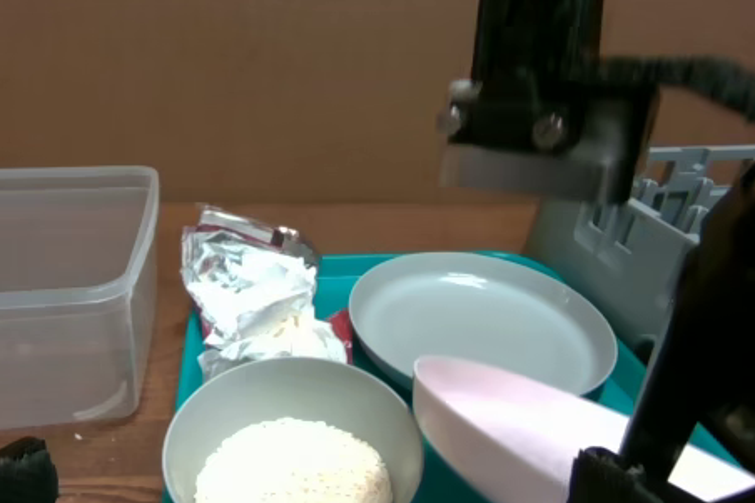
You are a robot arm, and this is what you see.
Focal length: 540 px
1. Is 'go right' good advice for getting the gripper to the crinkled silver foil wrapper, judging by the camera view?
no
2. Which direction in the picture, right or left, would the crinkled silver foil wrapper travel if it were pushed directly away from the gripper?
left
